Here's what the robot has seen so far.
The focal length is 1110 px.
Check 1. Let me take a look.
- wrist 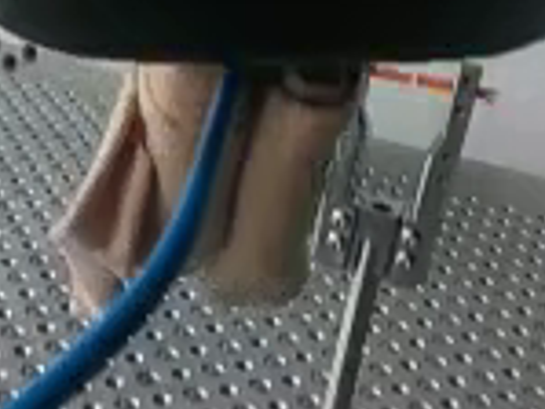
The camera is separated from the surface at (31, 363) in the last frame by 424 mm.
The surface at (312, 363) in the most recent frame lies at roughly 459 mm from the camera.
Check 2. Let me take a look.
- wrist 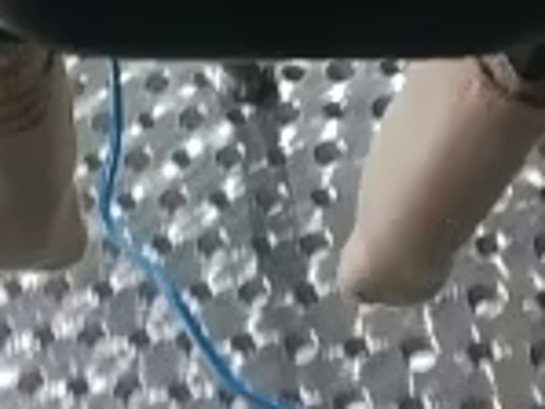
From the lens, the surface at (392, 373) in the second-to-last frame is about 462 mm away.
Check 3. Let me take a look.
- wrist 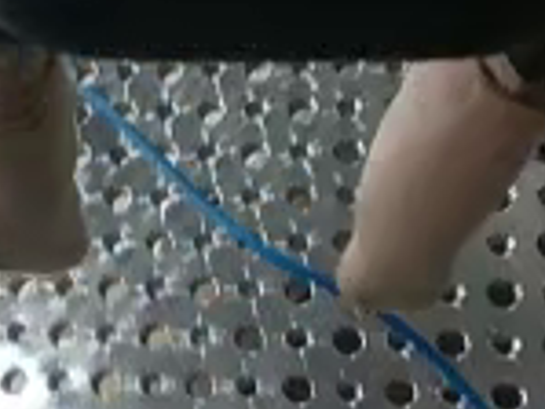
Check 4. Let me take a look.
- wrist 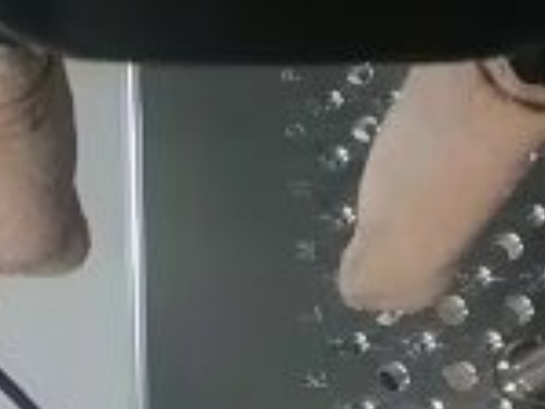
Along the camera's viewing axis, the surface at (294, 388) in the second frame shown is 264 mm out.
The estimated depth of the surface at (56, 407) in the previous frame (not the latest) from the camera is 322 mm.
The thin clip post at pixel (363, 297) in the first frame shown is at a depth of 317 mm.
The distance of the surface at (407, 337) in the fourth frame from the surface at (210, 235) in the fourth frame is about 66 mm.
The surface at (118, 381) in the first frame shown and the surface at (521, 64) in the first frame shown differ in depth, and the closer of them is the surface at (118, 381) in the first frame shown.
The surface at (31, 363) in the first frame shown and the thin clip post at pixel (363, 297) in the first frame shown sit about 164 mm from each other.
